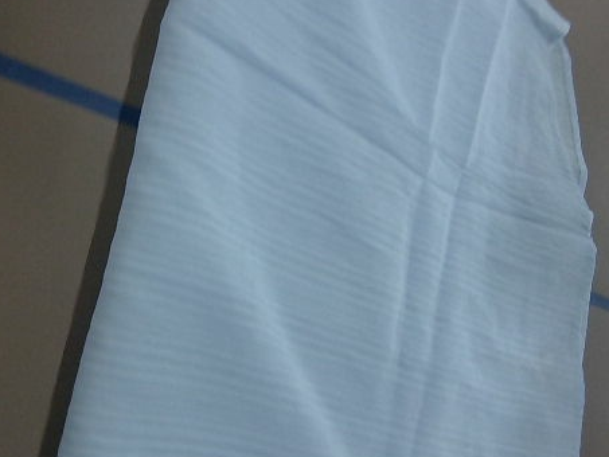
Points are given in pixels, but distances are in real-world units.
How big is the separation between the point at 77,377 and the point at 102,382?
11 mm

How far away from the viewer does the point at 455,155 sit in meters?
0.403

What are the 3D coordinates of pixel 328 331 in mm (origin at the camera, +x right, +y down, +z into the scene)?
(13, 55, 338)

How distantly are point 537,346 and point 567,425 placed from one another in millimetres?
67

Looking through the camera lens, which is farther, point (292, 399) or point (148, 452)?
point (292, 399)

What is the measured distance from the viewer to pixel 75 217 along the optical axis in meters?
0.269

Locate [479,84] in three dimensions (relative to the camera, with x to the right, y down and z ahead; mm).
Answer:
(117, -97, 421)

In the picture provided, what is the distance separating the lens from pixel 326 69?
0.348 m

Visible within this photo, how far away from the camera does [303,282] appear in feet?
1.088

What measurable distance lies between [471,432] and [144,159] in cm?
26.1

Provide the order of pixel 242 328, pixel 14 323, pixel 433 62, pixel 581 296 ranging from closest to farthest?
pixel 14 323, pixel 242 328, pixel 433 62, pixel 581 296

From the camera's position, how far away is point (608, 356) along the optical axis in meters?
0.492

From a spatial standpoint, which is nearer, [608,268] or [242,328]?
[242,328]

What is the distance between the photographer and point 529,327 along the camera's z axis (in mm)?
435

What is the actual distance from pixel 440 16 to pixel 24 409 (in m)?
0.328

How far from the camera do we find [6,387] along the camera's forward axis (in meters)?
0.250

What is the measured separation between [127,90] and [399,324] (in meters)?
0.199

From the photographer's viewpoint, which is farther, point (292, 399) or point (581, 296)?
point (581, 296)

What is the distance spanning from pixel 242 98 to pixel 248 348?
126 mm

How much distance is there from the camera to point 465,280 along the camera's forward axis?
39.9 centimetres

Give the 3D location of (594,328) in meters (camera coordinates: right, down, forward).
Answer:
(0.221, 0.076, 0.485)

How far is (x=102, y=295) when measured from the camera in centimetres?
27.2

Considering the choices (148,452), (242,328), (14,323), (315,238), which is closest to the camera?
(14,323)
